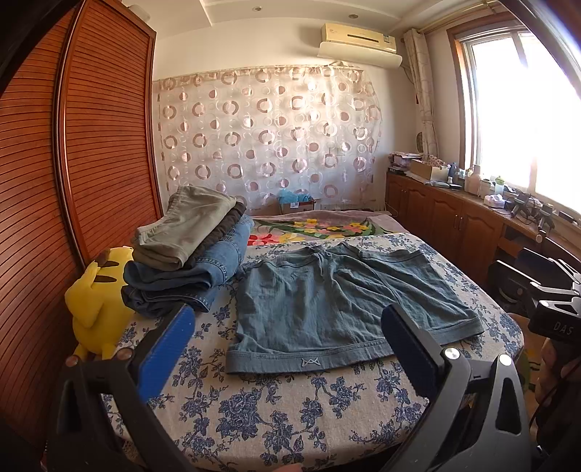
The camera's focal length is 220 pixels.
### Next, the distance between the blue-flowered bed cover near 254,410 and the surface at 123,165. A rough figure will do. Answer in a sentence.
Taking depth into account, the blue-flowered bed cover near 254,410 and the surface at 123,165 are 111 centimetres apart.

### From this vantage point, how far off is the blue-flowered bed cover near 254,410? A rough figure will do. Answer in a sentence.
In this image, the depth of the blue-flowered bed cover near 254,410 is roughly 19 centimetres.

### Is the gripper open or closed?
It is open.

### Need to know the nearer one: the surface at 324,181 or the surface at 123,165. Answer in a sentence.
The surface at 324,181 and the surface at 123,165 differ in depth, and the closer of them is the surface at 123,165.

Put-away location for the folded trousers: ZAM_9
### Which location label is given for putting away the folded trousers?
ZAM_9

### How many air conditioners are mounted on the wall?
There is one air conditioner on the wall.

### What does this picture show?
A bedroom seen between black gripper fingers, with folded clothes and a spread-out blue-grey garment on a flower-patterned bed, a slatted wooden wardrobe on the left, and a wooden counter by a window on the right.

